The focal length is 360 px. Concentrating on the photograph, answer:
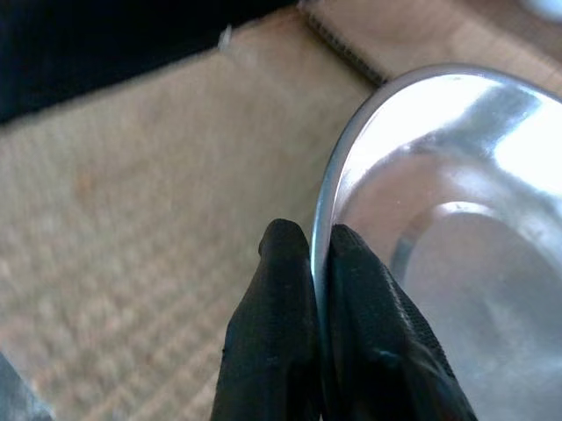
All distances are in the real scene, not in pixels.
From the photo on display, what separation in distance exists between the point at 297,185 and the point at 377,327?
0.096m

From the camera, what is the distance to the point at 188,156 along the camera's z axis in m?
0.146

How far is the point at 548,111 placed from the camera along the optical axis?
15.1 centimetres

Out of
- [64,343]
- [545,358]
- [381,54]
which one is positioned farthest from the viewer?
[381,54]

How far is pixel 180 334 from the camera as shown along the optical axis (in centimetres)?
11.3

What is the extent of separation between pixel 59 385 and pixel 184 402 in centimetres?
3.4

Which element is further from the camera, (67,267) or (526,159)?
(526,159)

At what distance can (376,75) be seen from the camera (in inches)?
7.63

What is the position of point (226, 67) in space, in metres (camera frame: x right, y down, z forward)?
(-0.027, -0.068, 0.176)

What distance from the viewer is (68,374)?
0.098 meters

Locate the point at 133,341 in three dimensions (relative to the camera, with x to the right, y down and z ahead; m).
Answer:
(-0.045, 0.041, 0.108)

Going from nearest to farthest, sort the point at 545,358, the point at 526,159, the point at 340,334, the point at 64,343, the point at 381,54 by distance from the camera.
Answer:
the point at 340,334, the point at 64,343, the point at 545,358, the point at 526,159, the point at 381,54

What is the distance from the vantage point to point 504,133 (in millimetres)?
159

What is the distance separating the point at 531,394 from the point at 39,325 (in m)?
0.155

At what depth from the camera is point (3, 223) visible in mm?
112

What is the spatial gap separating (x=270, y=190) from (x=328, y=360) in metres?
0.089

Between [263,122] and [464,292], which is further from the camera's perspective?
[263,122]

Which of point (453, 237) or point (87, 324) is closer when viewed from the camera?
point (87, 324)

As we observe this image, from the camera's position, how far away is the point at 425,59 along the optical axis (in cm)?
21.6

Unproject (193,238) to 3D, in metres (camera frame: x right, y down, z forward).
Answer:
(-0.032, 0.012, 0.131)

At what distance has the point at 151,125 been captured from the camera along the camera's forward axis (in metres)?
0.147

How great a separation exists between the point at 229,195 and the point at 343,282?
8.3 centimetres

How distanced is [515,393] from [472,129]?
0.340ft
